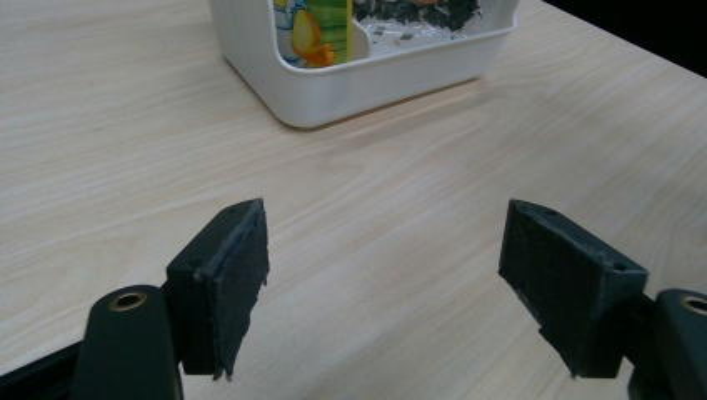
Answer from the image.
(1) Please report the distance between the lens and the white bin @ column 359, row 75.
Solution: 23.1 cm
(2) Range to the surface at column 537, row 42?
Solution: 41.0 cm
(3) Is the surface at column 587, row 155 farther from the camera than the surface at column 544, row 320, or is it the other way around?
Solution: the surface at column 587, row 155
(4) Depth of the surface at column 64, row 47 minus depth of the surface at column 142, row 149?
Solution: 5.4 cm
(5) Which one is more in the foreground, the surface at column 197, row 50 or the surface at column 439, row 325?
Solution: the surface at column 439, row 325
